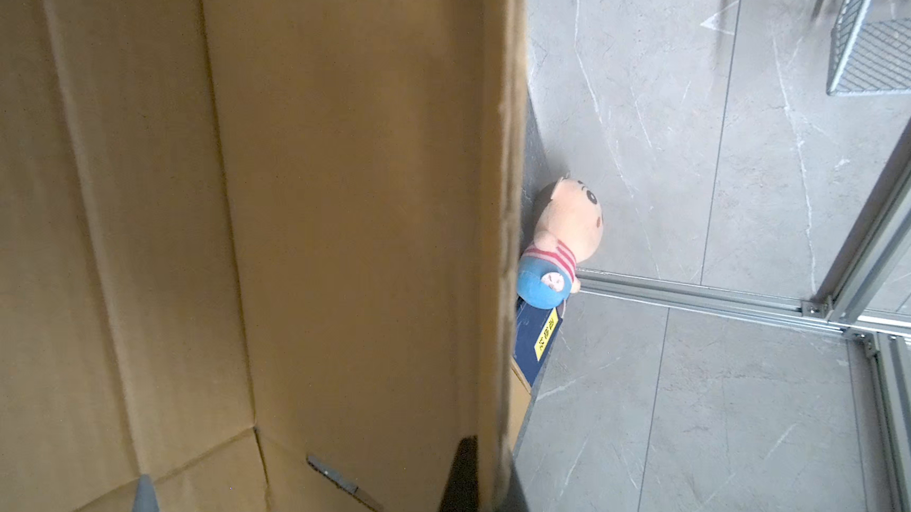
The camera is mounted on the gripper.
Query: Nearer to camera: the plush doll, or the box @ (175, 359)?
Result: The box.
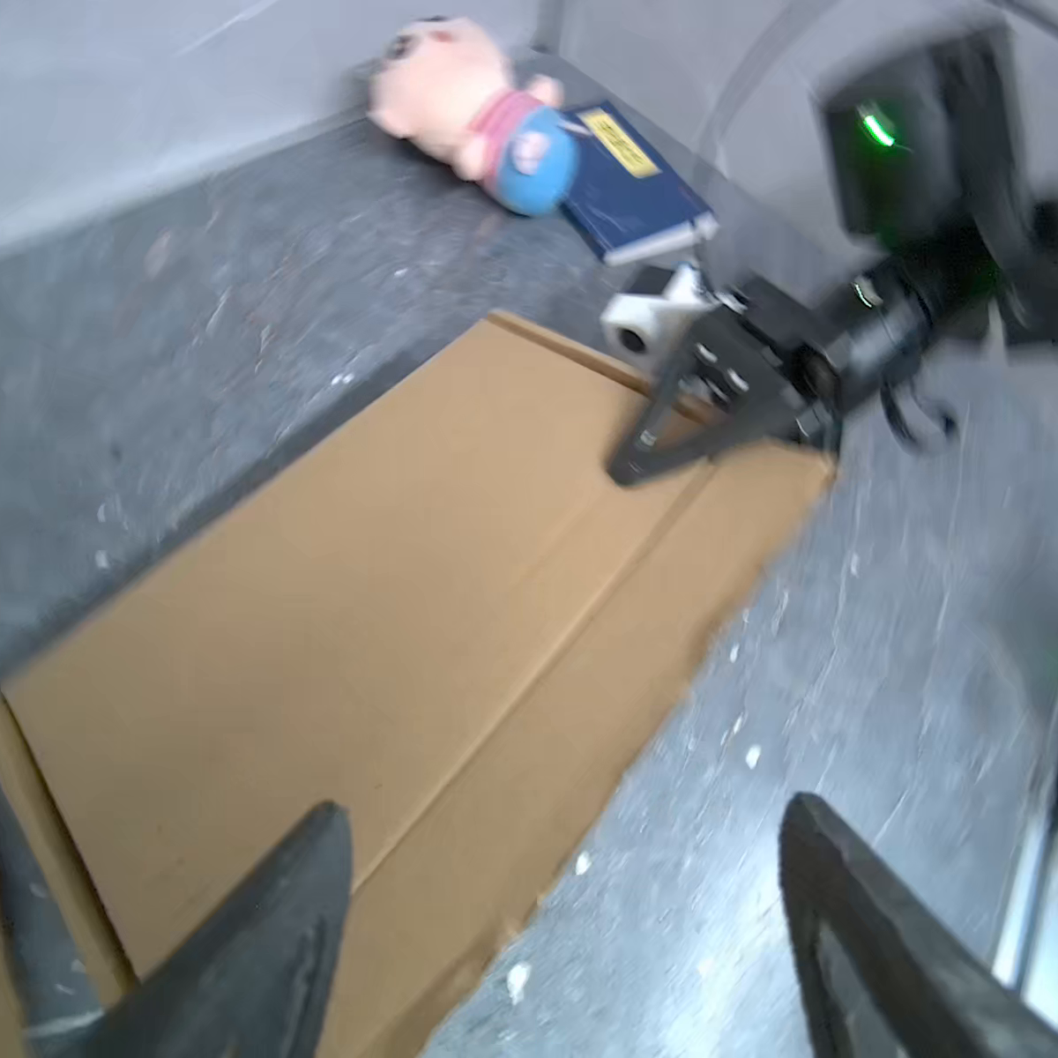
Query: Nearer to camera: the plush doll, or the blue book?
Result: The plush doll.
